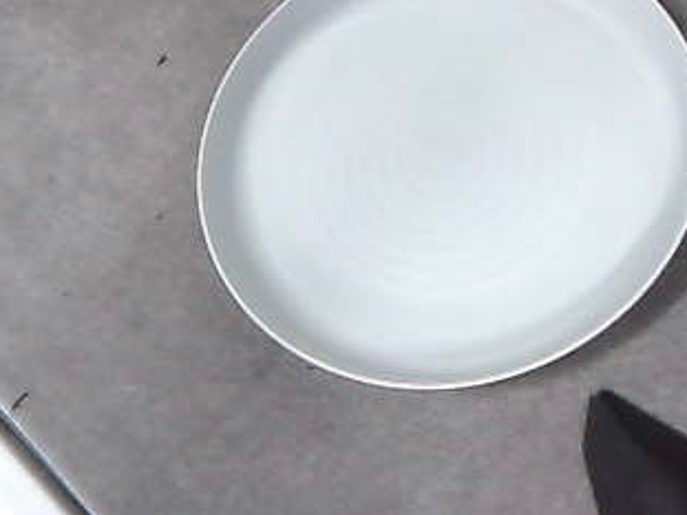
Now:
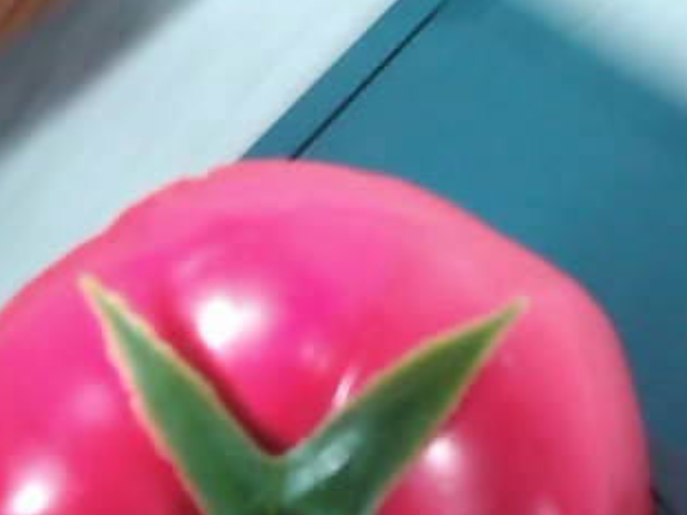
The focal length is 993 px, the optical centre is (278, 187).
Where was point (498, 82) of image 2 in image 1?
out of view
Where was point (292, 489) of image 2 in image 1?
out of view
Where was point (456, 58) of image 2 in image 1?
out of view
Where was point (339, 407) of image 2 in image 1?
out of view
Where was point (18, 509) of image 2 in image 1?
moved
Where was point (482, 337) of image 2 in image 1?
out of view
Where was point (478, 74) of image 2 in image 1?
out of view
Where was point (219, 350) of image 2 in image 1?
out of view
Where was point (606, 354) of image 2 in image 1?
out of view
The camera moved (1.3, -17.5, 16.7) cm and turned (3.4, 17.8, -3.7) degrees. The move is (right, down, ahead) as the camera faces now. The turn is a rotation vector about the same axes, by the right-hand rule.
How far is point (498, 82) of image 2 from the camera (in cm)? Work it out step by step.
Match in image 1: out of view, so can't triangulate
Depth ≈ 31.5 cm
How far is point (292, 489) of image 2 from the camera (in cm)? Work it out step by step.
Match in image 1: out of view, so can't triangulate
Depth ≈ 7.5 cm
